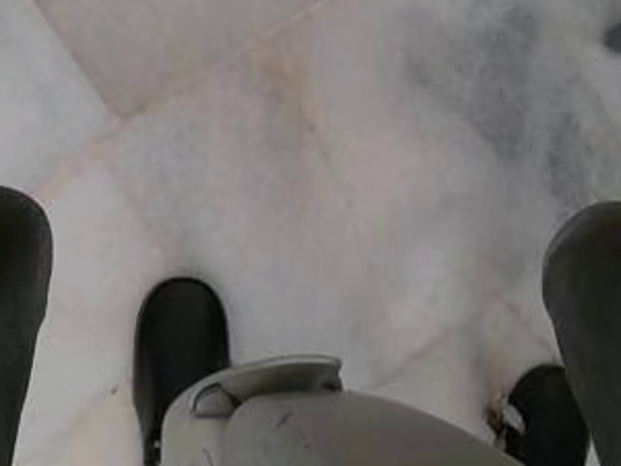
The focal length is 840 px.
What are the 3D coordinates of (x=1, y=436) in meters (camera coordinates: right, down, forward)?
(-0.031, 0.021, 0.083)

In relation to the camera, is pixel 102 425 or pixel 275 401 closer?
pixel 275 401

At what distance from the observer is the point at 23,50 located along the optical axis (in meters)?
0.61

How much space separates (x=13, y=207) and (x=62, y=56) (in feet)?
1.82

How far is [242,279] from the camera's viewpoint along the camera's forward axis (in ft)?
2.09

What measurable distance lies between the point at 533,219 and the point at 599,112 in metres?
0.11

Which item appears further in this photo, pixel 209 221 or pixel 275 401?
pixel 209 221

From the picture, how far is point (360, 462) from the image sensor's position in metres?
0.20

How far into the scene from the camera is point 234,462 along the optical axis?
0.25m

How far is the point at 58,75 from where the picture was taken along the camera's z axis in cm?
61.4

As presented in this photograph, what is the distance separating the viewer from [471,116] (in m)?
0.68

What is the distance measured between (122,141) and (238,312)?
156 mm

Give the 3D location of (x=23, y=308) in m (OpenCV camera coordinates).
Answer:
(-0.032, 0.008, 0.090)

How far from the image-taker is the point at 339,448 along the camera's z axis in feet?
0.68

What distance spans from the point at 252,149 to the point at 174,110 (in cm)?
6.7

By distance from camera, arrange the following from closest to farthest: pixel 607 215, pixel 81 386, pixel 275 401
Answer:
1. pixel 607 215
2. pixel 275 401
3. pixel 81 386

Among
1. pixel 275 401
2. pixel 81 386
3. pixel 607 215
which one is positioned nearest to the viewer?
pixel 607 215

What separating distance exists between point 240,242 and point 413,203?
140mm

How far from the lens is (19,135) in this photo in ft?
1.99

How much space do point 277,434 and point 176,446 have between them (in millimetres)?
140

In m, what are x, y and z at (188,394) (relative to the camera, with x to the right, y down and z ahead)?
(-0.052, 0.068, 0.353)

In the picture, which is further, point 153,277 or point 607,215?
point 153,277

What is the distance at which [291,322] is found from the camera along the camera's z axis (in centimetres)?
64.4
